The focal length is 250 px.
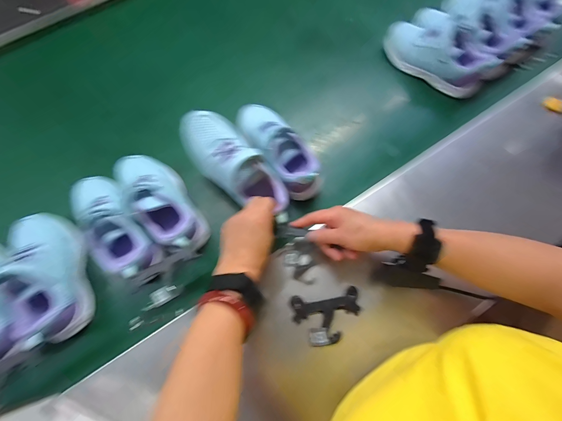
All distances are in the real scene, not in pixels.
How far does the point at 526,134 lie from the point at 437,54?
24.1cm

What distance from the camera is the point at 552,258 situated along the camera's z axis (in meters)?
0.274

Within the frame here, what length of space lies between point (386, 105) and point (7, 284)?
2.565 feet

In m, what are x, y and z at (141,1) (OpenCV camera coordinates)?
(-0.407, -0.610, 0.735)

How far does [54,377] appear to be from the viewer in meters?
0.396

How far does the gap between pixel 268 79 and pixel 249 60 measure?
0.255 ft

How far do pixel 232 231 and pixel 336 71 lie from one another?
53.7cm

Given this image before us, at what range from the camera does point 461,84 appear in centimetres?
51.6

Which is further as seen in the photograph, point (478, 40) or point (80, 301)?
point (478, 40)

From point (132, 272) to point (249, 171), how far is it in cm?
22.4

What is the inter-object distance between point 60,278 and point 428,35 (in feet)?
2.628

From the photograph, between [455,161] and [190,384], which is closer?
[190,384]

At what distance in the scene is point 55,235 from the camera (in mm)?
446

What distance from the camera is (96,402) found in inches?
14.03

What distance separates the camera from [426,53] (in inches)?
20.25

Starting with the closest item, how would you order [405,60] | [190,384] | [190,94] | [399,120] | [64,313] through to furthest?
[190,384]
[64,313]
[405,60]
[399,120]
[190,94]

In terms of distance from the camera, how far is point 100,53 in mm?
792

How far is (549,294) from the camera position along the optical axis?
27.8cm

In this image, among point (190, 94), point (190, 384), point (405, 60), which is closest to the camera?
point (190, 384)

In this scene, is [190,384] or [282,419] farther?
[282,419]

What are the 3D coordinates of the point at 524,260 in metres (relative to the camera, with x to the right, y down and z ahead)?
(0.274, 0.057, 0.285)

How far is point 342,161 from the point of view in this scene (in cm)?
50.9

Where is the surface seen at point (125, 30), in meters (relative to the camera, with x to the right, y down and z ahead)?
(-0.478, -0.552, 0.775)
